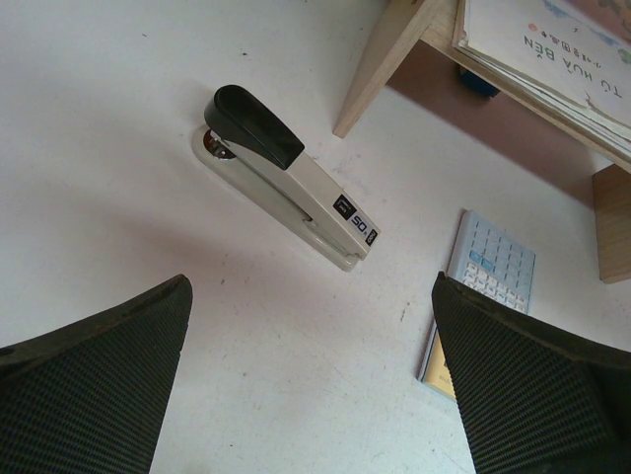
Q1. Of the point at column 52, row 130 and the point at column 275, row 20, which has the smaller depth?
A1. The point at column 52, row 130

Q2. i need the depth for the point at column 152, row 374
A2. About 4.5 inches

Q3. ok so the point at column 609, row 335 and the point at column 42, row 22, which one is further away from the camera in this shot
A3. The point at column 609, row 335

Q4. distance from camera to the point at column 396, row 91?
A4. About 15.4 inches

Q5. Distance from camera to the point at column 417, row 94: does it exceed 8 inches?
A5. Yes

